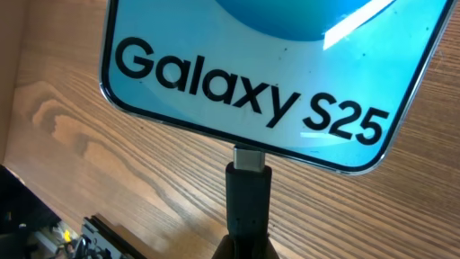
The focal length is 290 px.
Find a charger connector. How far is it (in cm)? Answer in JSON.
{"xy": [250, 192], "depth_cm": 8.2}
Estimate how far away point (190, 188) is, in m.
0.392
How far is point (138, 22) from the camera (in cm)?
6.6
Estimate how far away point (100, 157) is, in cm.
50.3
